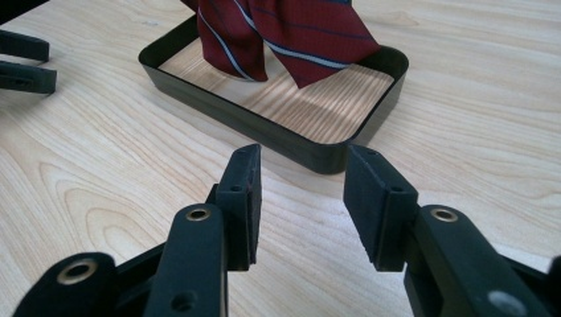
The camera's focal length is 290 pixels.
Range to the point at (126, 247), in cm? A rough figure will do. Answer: 17 cm
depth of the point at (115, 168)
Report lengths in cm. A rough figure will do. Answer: 21 cm
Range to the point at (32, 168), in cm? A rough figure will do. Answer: 22 cm
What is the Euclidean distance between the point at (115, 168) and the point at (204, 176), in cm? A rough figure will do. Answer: 7 cm
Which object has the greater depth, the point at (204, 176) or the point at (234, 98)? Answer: the point at (234, 98)
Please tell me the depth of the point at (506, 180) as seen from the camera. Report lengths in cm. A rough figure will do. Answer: 16 cm
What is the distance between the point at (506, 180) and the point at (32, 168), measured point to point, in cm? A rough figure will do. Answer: 32 cm
